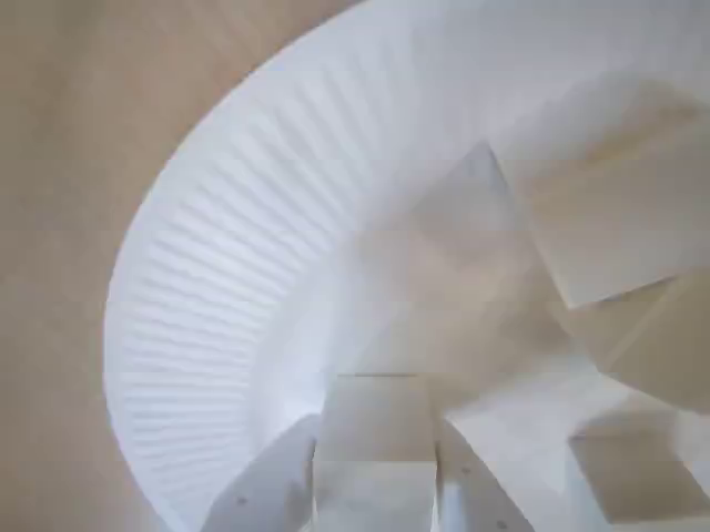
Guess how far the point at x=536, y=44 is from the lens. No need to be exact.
Close to 6 cm.

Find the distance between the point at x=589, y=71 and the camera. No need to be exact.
The camera is 6 cm from the point at x=589, y=71.

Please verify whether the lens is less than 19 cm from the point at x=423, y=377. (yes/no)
Yes.

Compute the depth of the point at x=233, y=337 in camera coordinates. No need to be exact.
I'd estimate 9 cm.

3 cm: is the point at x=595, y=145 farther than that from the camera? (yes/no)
Yes.

